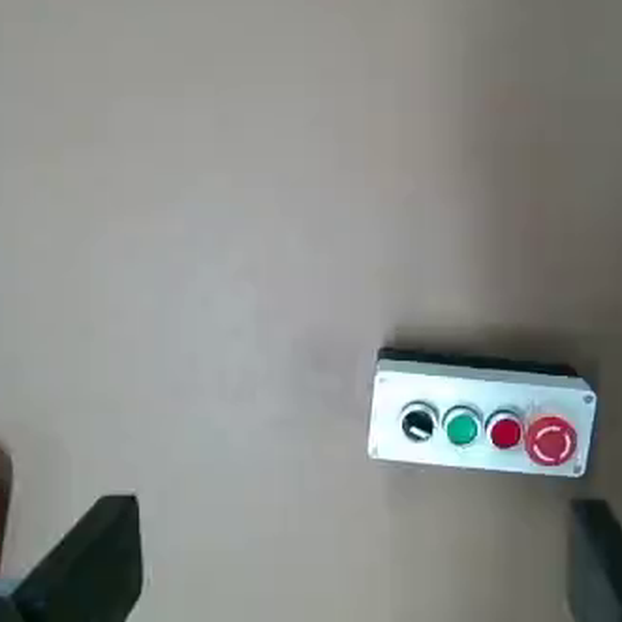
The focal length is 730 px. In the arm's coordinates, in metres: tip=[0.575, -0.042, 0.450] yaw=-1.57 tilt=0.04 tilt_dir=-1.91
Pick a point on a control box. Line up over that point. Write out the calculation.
Control box: at (483, 416)
Where the gripper would land: (378, 259)
Gap right in the picture: about 0.081 m
Gap up in the picture: about -0.112 m
Picture right, in the arm's axes = (cos(yaw), sin(yaw)) = (cos(-1.57), sin(-1.57)) = (0.001, -1.000)
Picture up, in the arm's axes = (-sin(yaw), cos(yaw)) = (1.000, 0.001)
Move = gap right * picture right + gap up * picture up = 0.081 * (0.001, -1.000) + (-0.112) * (1.000, 0.001) = (-0.112, -0.081) m
New position = tip + move = (0.575, -0.042) + (-0.112, -0.081) = (0.463, -0.123) m
Distance to move = sqrt((-0.112)^2 + (-0.081)^2) = 0.138 m
Lined up before moving (within 0.02 m)? 0.138 >= 0.02, so no
